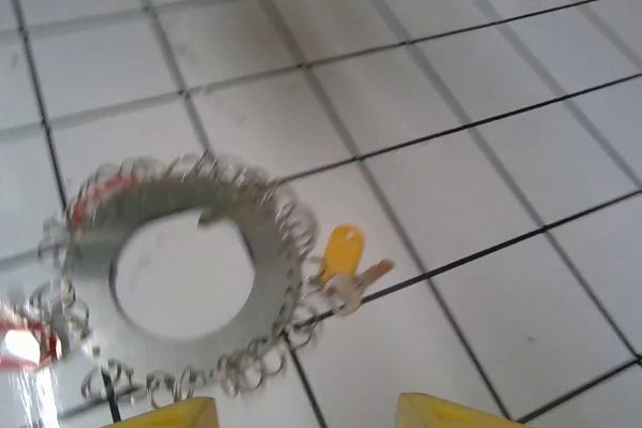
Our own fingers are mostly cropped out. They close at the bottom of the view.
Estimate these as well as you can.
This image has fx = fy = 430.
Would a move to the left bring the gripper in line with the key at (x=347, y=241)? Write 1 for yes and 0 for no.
0
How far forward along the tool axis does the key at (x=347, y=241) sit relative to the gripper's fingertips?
18.5 centimeters
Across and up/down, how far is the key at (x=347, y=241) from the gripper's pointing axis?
right: 2.9 centimeters, down: 3.9 centimeters
